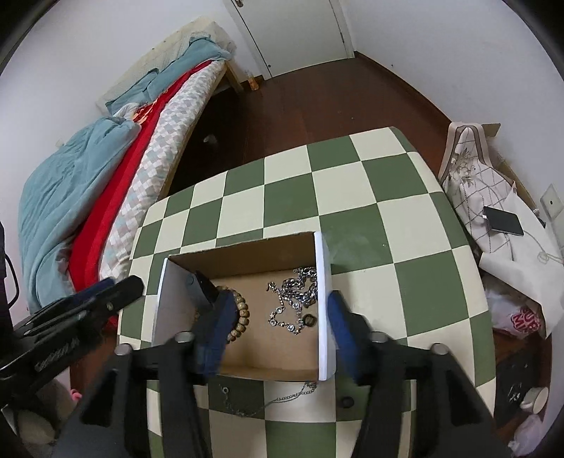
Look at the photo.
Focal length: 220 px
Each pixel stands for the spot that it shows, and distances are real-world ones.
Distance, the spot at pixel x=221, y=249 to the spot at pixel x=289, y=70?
2195mm
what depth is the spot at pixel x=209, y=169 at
1219mm
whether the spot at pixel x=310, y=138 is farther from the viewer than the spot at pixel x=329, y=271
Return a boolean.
true
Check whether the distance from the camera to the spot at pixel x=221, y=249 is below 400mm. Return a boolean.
true
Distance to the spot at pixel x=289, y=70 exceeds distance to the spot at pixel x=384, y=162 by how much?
1376mm
